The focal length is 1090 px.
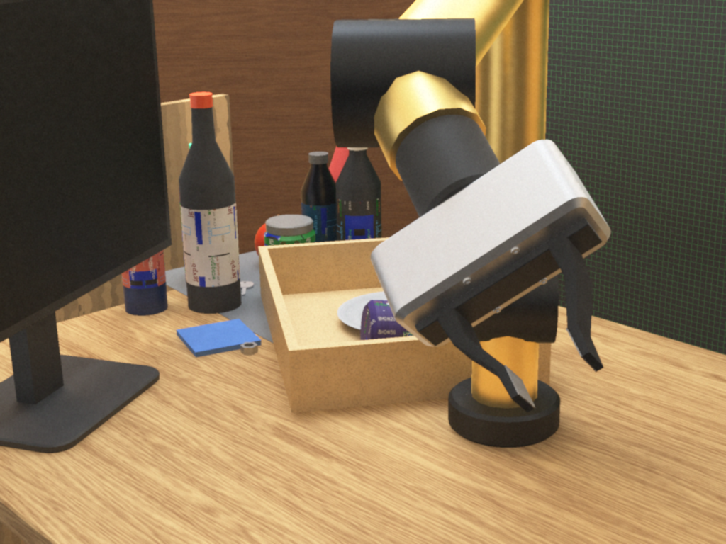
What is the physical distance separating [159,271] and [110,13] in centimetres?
38.5

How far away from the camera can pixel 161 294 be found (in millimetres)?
1525

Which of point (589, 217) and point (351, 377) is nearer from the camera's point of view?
point (589, 217)

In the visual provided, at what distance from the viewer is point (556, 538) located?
3.156 feet

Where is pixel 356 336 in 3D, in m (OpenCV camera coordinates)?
(-0.009, 0.085, 1.419)

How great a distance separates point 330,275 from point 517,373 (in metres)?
0.514

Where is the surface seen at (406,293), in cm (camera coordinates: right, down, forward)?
(2.6, 1.3, 66.1)

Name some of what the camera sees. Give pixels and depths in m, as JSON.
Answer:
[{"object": "key", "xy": [246, 287], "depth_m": 1.614}, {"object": "tile", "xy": [217, 337], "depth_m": 1.415}]

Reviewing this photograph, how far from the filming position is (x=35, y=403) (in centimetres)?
122.6

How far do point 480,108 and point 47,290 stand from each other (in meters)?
0.521

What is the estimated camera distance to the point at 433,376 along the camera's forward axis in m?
1.230

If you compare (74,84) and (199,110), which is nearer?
(74,84)

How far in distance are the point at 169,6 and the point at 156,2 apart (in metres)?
0.050

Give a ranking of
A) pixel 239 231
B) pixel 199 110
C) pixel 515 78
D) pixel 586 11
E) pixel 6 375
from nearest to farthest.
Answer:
pixel 515 78, pixel 6 375, pixel 199 110, pixel 586 11, pixel 239 231

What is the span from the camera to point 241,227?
423.6 centimetres

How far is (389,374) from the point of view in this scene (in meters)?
1.219

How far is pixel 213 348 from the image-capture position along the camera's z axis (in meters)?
1.378

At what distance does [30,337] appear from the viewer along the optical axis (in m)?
1.206
